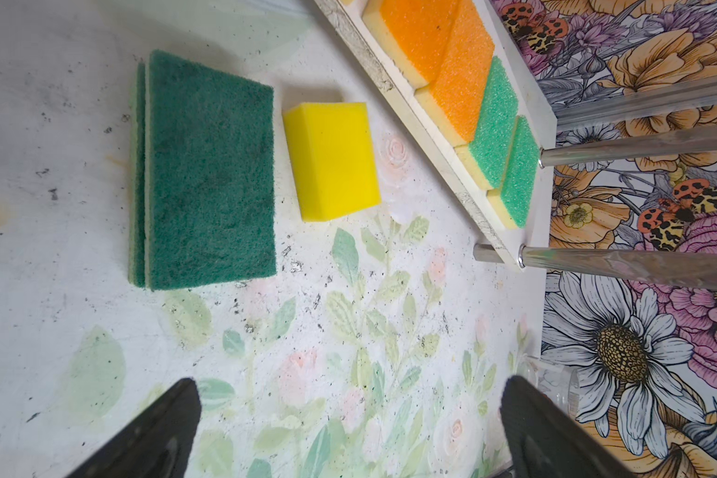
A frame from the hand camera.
If detections are sorted by top-left-origin y in ascending order, which comes first, the orange sponge @ (x=411, y=5) or the yellow foam sponge @ (x=328, y=128)?
A. the yellow foam sponge B. the orange sponge
B.
Were the photo printed and hung upside down on a wall, which of the orange sponge @ (x=411, y=5) or the yellow foam sponge @ (x=328, y=128) would be seen nearer the ceiling?
A. the orange sponge B. the yellow foam sponge
B.
To help someone find the dark green sponge @ (x=208, y=109), should I tell them to look right of the yellow foam sponge @ (x=328, y=128) in the image?
A. yes B. no
B.
To close the gap between the dark green sponge @ (x=208, y=109) and the orange sponge @ (x=411, y=5) by moving only the orange sponge @ (x=411, y=5), which way should the arm slide it in the image, left or right?
A. right B. left
B.
